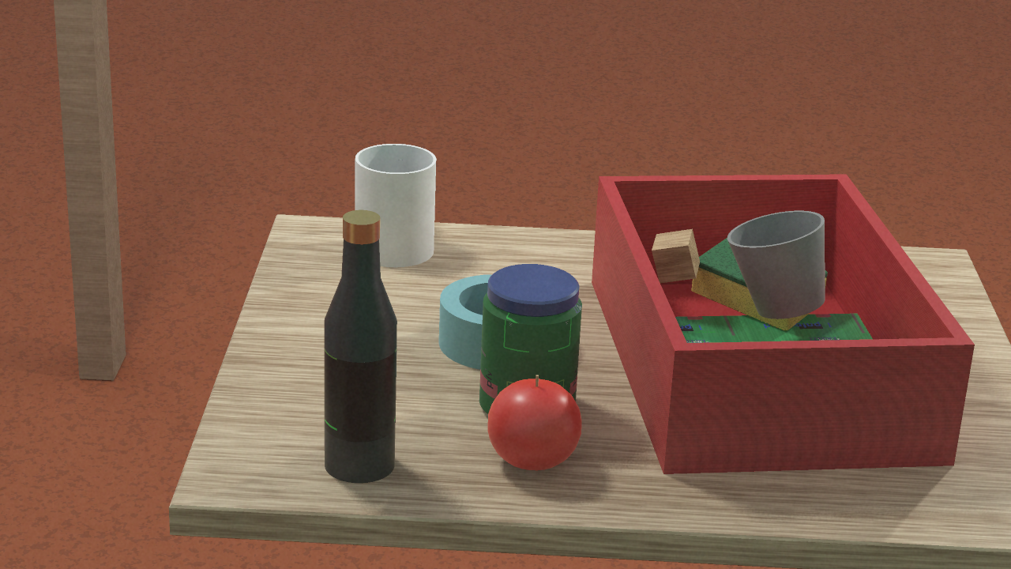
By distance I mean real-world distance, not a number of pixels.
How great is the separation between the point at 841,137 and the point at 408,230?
263.1cm

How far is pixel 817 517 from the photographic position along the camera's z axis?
4.999 ft

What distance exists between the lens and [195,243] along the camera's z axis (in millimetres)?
3674

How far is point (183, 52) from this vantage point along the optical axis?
15.507ft

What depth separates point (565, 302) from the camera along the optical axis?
5.219ft

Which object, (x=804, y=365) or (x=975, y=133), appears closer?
(x=804, y=365)

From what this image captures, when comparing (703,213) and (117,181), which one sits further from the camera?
(117,181)

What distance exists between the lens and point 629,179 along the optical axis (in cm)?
185.8

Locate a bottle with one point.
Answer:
(360,361)

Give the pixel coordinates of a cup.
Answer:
[783,265]

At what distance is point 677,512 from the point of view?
4.991 feet

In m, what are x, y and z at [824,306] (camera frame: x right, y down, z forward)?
(0.328, 0.022, 1.880)

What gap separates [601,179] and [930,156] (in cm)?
259.1

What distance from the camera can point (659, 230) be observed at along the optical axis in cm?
188.3

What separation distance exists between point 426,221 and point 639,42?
122.97 inches

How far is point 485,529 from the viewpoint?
1499mm

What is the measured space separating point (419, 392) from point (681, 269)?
27.4cm

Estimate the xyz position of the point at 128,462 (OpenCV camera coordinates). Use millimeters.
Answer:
(-600, 283, 2913)

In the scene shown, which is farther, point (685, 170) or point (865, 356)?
point (685, 170)
